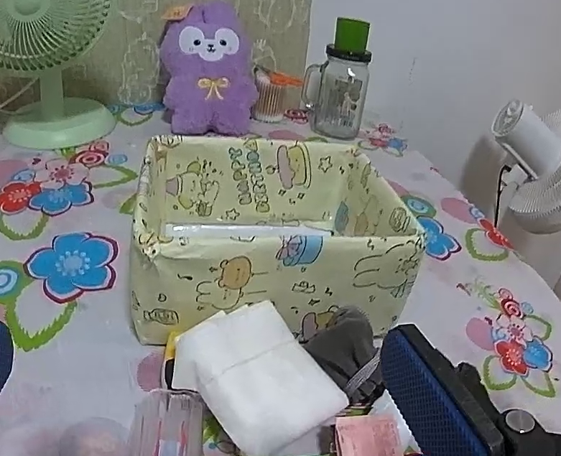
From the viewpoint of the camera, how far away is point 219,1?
0.639 m

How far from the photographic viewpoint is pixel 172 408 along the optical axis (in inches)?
10.18

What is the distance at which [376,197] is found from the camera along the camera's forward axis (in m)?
0.355

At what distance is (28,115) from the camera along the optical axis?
21.98 inches

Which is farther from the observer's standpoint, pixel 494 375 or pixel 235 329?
pixel 494 375

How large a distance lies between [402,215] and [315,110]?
0.403 m

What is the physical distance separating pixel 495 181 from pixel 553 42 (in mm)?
378

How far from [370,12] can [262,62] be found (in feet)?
0.731

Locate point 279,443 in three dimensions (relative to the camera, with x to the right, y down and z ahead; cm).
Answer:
(0.4, 11.7, 22.2)

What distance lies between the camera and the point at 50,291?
32.1 centimetres

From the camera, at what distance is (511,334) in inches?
14.24

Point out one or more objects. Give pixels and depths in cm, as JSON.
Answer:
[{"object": "yellow fabric box", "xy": [274, 239], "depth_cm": 26.0}, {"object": "white folded cloth", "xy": [256, 375], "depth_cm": 23.9}]

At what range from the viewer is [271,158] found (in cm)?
39.2

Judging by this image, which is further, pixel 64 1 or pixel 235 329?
pixel 64 1

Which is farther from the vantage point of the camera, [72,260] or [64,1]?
[64,1]

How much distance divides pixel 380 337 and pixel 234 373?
0.148 meters

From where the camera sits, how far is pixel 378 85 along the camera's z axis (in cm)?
80.5

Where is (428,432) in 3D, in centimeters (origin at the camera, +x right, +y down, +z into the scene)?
(3.5, 4.6, 8.9)
